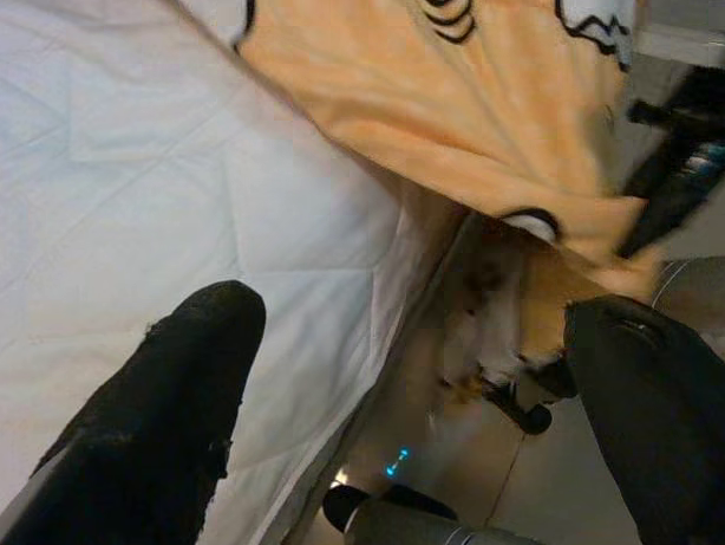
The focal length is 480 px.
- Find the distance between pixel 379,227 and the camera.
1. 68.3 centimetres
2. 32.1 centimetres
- 2
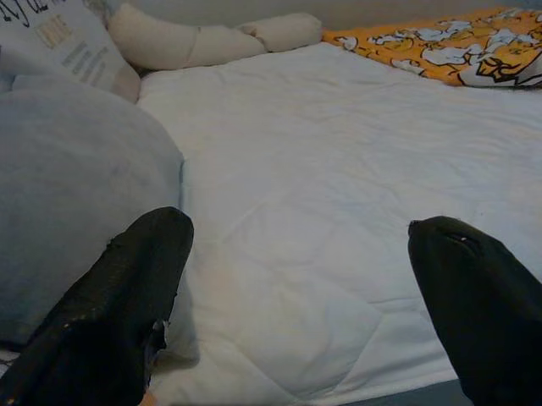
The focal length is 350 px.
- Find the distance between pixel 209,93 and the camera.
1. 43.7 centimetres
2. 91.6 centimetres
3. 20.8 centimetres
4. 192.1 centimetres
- 2
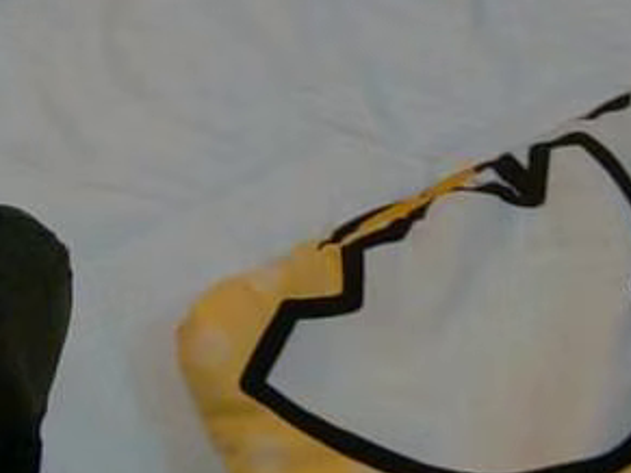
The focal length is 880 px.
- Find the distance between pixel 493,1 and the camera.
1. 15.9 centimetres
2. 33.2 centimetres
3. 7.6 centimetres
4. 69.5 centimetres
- 2
